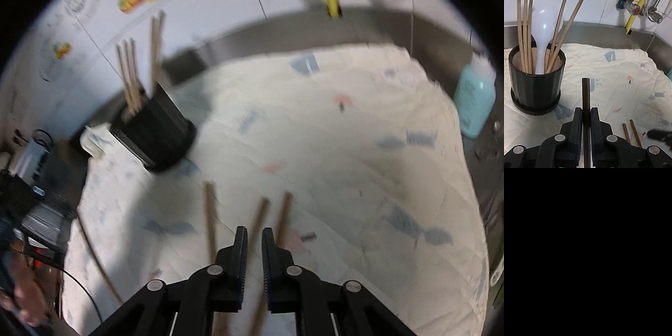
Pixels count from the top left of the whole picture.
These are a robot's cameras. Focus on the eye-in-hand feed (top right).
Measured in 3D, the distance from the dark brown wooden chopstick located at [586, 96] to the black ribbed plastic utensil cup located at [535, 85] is 12 centimetres.
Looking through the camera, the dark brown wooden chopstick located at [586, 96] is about 12 centimetres away.
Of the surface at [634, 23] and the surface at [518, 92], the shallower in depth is the surface at [518, 92].
